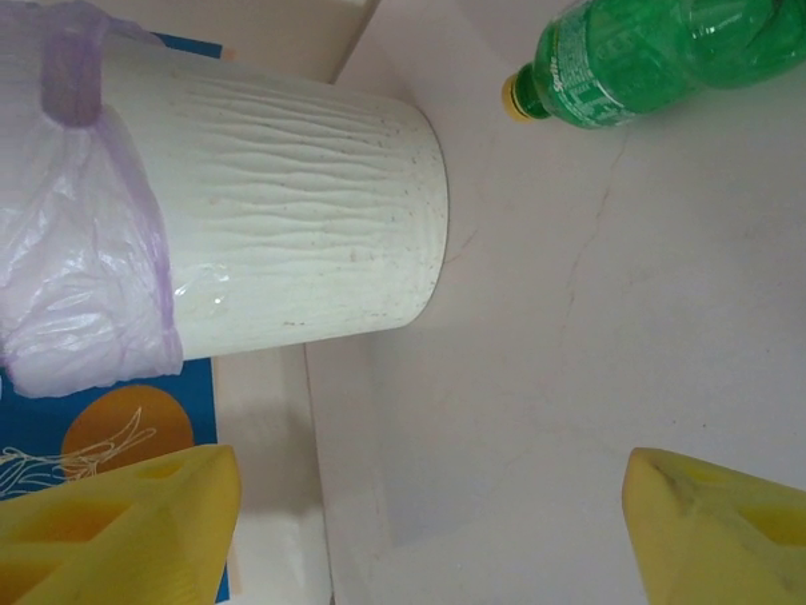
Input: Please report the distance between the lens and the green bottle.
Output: 190 millimetres
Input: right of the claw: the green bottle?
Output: Yes
